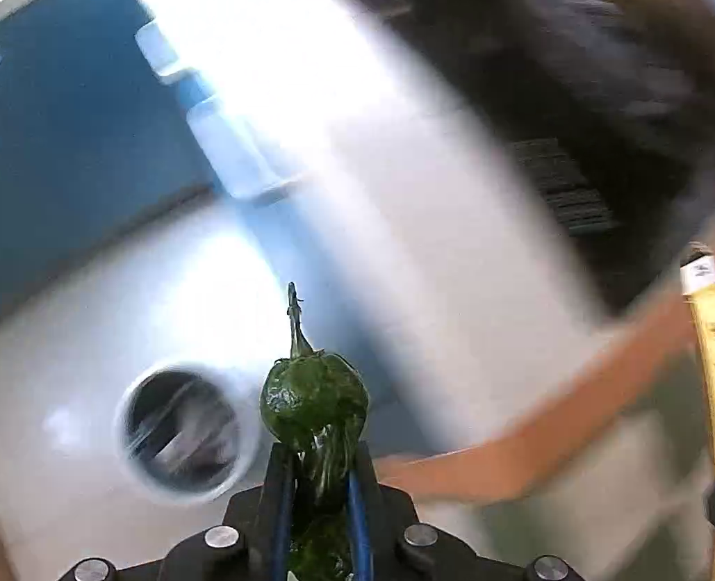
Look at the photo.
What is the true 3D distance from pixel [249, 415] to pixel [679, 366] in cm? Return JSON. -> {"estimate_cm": 63.6}
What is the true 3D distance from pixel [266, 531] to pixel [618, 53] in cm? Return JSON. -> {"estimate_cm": 37.7}
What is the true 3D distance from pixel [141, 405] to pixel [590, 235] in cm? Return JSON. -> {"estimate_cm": 74.4}
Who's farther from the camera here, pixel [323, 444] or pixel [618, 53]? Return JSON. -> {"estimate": "pixel [618, 53]"}
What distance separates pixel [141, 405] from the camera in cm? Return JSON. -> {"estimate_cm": 68.9}
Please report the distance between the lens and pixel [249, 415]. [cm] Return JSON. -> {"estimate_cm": 68.9}
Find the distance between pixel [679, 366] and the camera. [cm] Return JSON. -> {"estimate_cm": 23.1}
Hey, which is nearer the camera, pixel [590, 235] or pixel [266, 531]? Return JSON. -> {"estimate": "pixel [266, 531]"}
